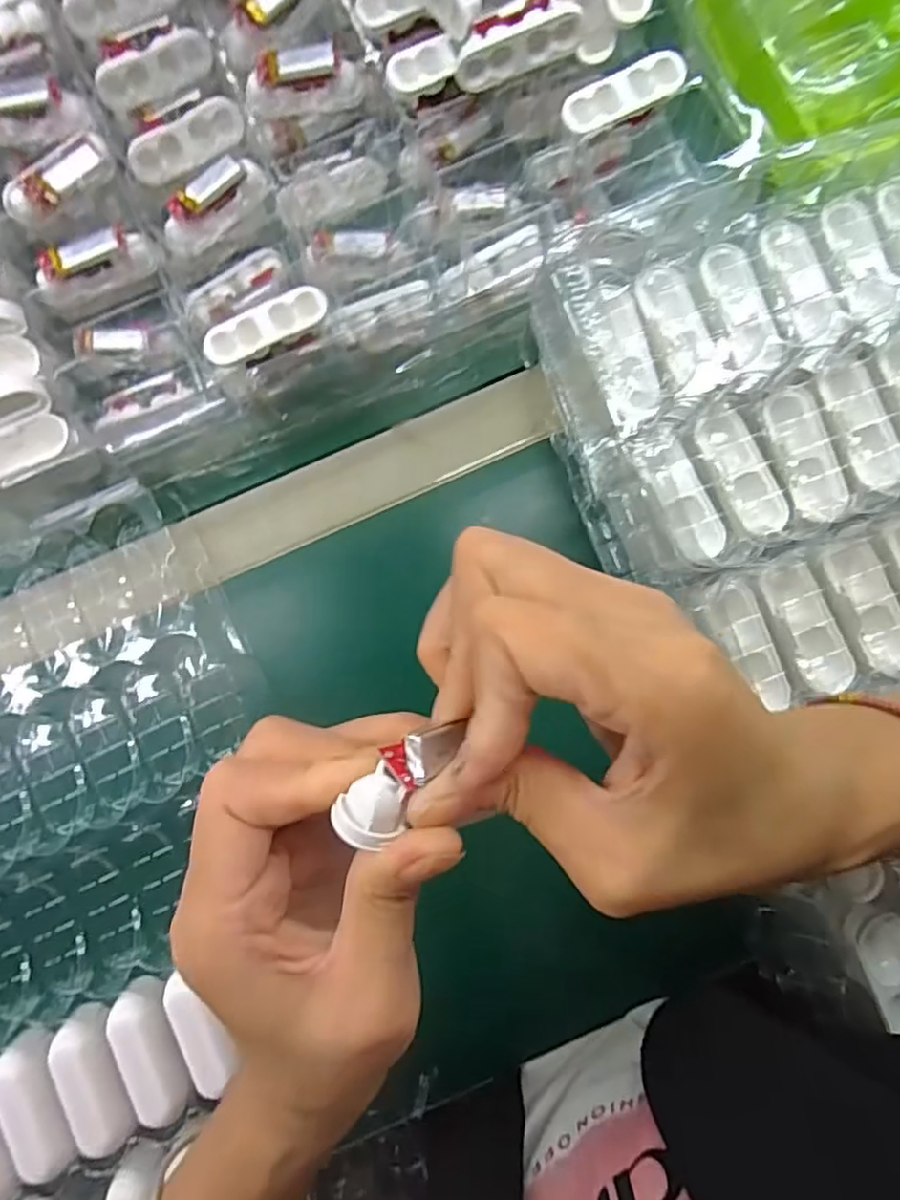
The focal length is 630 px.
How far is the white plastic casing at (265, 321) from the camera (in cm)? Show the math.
Edge pixels: (203, 354), (327, 298)
True size ≈ 6.8 cm
Size in the image = √((327 − 203)² + (354 − 298)²) = 136 px
Depth = focal length × true size ÷ size in the image = 630 × 6.8 ÷ 136 = 31.5 cm
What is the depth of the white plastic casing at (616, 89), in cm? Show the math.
Edge pixels: (563, 125), (687, 65)
True size ≈ 7.0 cm
Size in the image = √((687 − 563)² + (125 − 65)²) = 138 px
Depth = focal length × true size ÷ size in the image = 630 × 7.0 ÷ 138 = 32.0 cm
